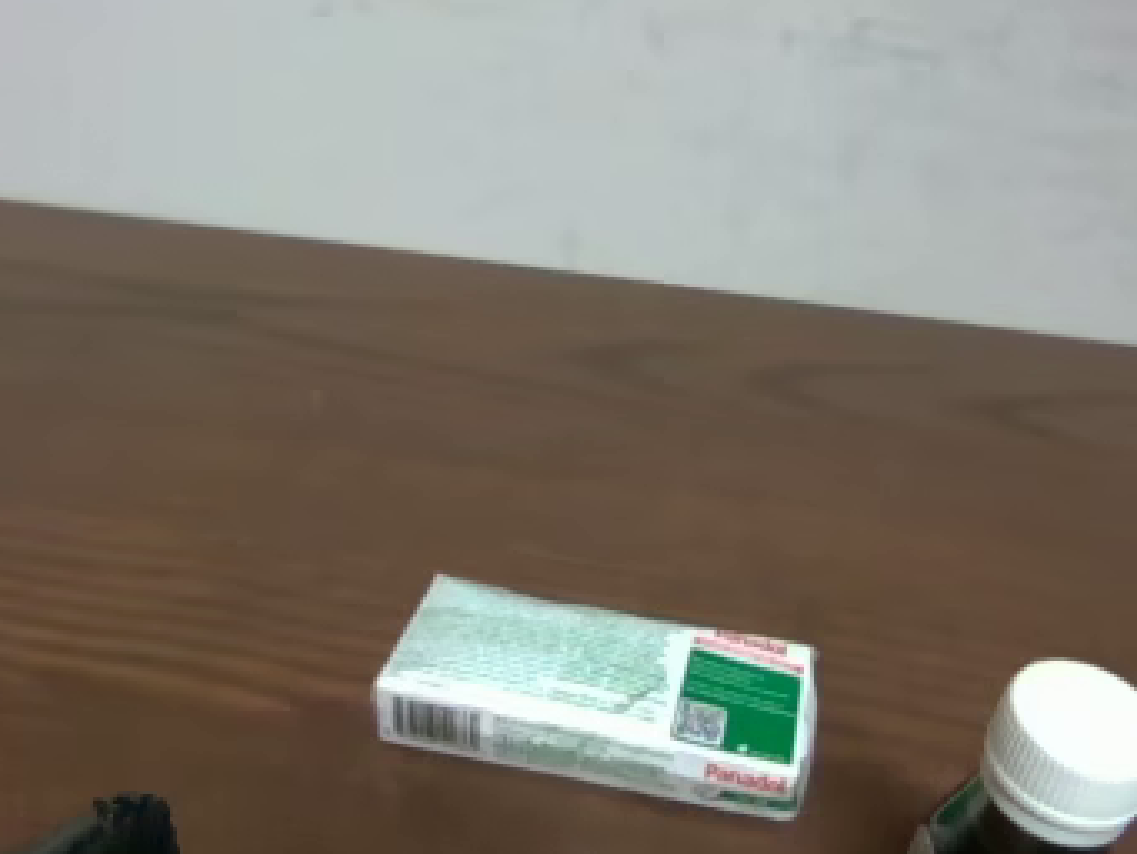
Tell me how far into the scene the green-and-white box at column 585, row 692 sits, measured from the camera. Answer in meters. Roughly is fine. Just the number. 0.30
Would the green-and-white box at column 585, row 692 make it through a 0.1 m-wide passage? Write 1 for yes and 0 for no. 1
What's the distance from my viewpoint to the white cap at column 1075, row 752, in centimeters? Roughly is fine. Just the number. 19
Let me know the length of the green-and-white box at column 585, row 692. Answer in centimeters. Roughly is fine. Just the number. 12
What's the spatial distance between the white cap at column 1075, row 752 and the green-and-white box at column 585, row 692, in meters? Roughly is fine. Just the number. 0.15
